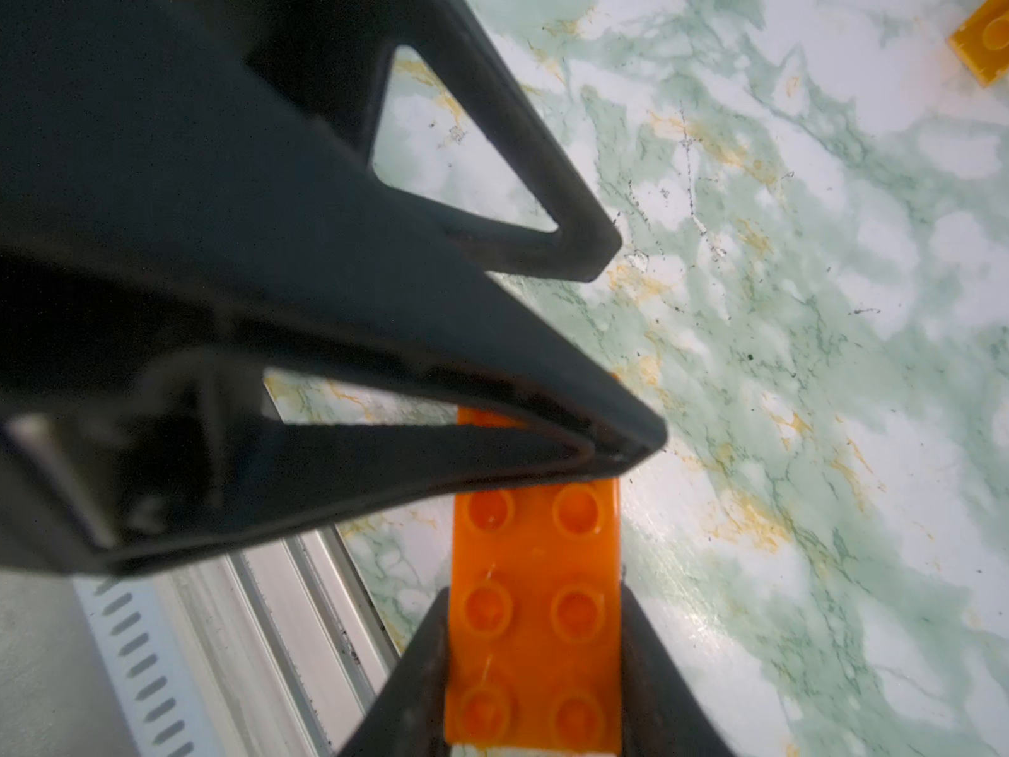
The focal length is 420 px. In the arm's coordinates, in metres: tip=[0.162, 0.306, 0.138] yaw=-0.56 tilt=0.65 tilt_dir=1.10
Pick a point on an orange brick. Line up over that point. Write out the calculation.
Orange brick: pixel (536, 610)
Spot straight below the gripper: (542, 614)
Error right in the image ≈ -0.001 m
Error up in the image ≈ 0.007 m
Image right, in the arm's axes = (cos(yaw), sin(yaw)) = (cos(-0.56), sin(-0.56)) = (0.847, -0.531)
Image up, in the arm's axes = (-sin(yaw), cos(yaw)) = (0.531, 0.847)
Move = error right × image right + error up × image up = -0.001 × (0.847, -0.531) + 0.007 × (0.531, 0.847) = (0.003, 0.006) m
New position = tip + move = (0.162, 0.306) + (0.003, 0.006) = (0.165, 0.312) m
Length of the move = √(0.003² + 0.006²) = 0.007 m
Lined up before moving (within 0.02 m)? 0.007 < 0.02, so yes
